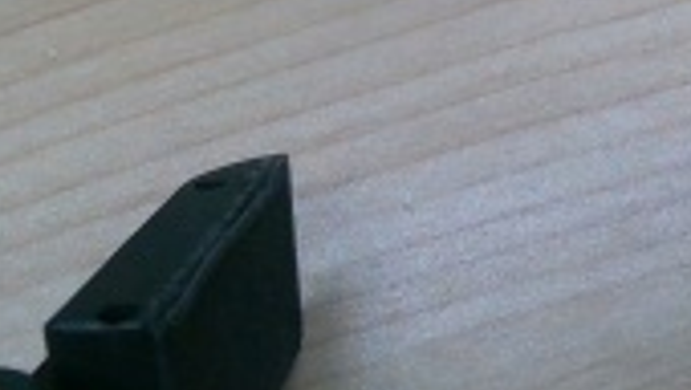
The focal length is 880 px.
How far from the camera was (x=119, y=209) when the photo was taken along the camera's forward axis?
11.9 centimetres

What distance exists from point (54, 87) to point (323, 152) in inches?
1.56

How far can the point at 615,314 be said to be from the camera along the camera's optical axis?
10.3 cm

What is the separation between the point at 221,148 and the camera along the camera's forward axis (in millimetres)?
121

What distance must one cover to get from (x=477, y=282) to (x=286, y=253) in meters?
0.030

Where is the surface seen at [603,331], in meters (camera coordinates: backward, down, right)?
(-0.102, 0.016, 0.031)

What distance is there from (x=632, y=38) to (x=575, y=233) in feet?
0.105

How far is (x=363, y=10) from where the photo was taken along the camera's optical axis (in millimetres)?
129

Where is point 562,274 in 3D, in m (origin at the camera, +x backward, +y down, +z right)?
(-0.106, 0.010, 0.027)

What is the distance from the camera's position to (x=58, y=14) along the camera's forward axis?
0.136 m

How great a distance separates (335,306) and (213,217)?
3.4 centimetres

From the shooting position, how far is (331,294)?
10.9 cm

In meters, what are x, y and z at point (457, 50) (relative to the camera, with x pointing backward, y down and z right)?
(-0.123, -0.020, 0.016)

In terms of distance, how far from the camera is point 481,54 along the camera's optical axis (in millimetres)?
122

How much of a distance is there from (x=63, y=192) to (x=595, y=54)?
7.4 centimetres

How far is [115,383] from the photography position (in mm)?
64

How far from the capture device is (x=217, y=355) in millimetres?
72
